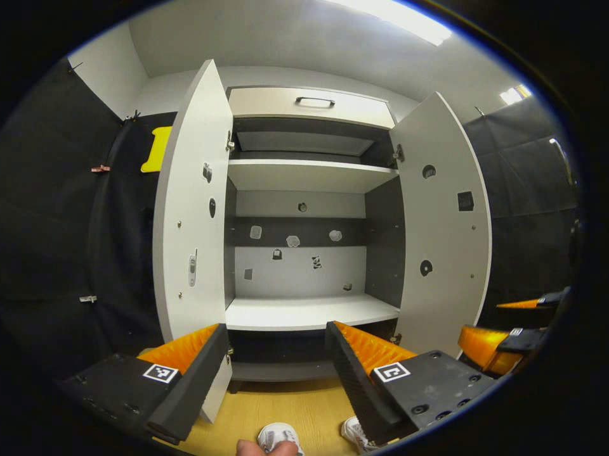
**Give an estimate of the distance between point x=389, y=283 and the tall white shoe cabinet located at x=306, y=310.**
Roughly 0.272 m

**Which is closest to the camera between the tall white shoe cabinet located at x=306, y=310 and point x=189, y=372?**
Point x=189, y=372

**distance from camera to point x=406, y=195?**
Roughly 0.496 m

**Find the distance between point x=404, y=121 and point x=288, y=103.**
Roughly 0.341 m

